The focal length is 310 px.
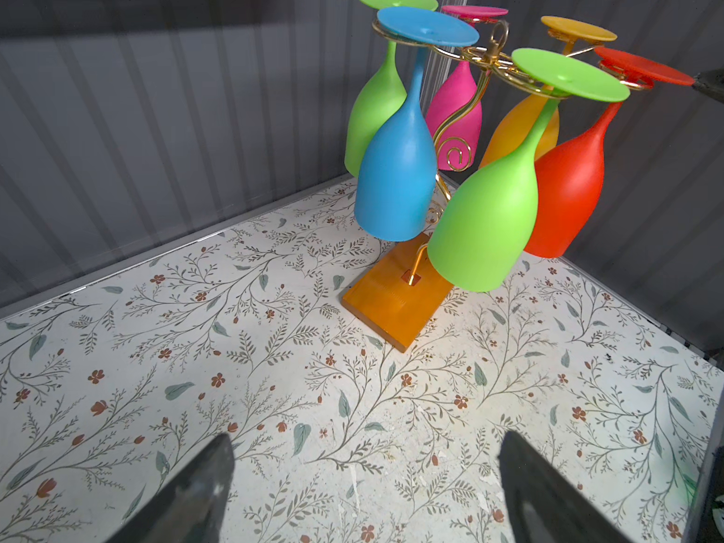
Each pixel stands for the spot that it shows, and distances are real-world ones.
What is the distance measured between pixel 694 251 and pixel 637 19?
0.354 metres

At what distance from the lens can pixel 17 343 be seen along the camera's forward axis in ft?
1.309

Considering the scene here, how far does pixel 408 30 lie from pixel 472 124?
226 millimetres

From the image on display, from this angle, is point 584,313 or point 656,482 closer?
point 656,482

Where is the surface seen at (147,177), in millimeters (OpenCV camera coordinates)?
(-322, -133, 475)

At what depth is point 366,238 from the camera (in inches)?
23.30

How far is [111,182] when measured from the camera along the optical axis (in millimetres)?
449

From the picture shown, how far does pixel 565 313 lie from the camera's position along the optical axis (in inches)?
20.74

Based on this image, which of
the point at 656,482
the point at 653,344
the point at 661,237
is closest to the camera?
the point at 656,482

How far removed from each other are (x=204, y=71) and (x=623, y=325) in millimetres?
754

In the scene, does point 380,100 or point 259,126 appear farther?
point 259,126

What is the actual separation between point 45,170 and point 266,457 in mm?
426

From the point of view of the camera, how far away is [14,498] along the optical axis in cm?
30.7

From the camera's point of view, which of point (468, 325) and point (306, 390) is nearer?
point (306, 390)

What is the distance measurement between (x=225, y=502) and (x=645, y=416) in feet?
1.839

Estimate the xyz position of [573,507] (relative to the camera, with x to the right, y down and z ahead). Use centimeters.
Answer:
(4.4, 4.6, 6.5)

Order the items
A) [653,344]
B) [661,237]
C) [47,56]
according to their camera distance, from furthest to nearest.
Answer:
[661,237], [653,344], [47,56]

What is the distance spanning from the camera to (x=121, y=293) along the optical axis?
46.0cm

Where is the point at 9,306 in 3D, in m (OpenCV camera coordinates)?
(-0.489, 0.045, 0.441)

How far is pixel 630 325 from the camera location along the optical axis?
20.69 inches

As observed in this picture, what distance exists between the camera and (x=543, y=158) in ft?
1.029

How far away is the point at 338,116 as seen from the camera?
25.12 inches

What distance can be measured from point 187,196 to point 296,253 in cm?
20.2
